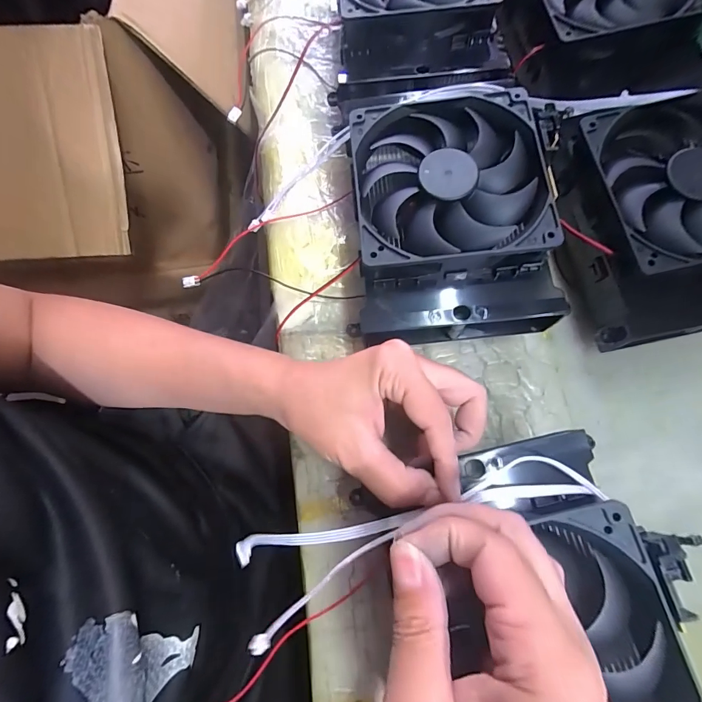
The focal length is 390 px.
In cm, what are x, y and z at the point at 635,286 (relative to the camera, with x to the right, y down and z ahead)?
(19.5, -4.4, 26.9)

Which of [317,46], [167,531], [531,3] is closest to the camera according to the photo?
[167,531]

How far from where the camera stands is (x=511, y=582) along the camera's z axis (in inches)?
5.33

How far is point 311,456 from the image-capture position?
11.17 inches

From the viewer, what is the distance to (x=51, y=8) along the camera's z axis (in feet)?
1.081

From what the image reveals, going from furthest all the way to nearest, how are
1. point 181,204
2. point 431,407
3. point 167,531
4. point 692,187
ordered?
1. point 181,204
2. point 167,531
3. point 692,187
4. point 431,407

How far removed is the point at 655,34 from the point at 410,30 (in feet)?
0.610

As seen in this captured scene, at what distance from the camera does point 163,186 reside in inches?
21.51

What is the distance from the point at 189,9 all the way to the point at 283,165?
51.9 centimetres

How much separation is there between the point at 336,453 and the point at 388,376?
53 millimetres

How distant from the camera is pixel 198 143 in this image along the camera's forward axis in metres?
0.571

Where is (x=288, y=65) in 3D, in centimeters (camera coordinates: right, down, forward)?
(-6.2, -28.3, 39.0)

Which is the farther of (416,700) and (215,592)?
(215,592)

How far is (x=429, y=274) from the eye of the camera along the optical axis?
25.4cm

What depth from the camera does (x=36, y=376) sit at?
29.2 centimetres

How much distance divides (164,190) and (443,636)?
60.2 cm

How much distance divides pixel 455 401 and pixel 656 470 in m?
0.178

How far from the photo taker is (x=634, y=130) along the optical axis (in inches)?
10.59

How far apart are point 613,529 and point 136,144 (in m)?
0.593

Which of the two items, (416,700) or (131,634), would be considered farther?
(131,634)

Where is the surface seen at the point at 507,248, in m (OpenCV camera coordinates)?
(0.094, -0.061, 0.236)

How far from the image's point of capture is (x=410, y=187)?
0.257 meters

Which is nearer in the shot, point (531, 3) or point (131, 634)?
point (131, 634)
